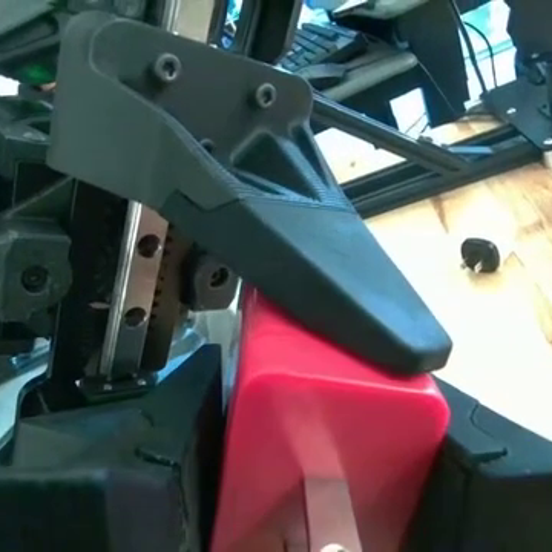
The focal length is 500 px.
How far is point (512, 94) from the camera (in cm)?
60.7
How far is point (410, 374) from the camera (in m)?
0.069
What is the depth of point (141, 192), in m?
0.103
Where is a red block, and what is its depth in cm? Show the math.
Location: (339, 423)
Endpoints: (227, 420), (438, 450)
Size in pixels = √((438 - 227)² + (450 - 420)²) = 213 px
Physical size ≈ 2.9 cm
Depth = focal length · physical size / size in pixels = 500 · 2.9 / 213 = 6.8 cm
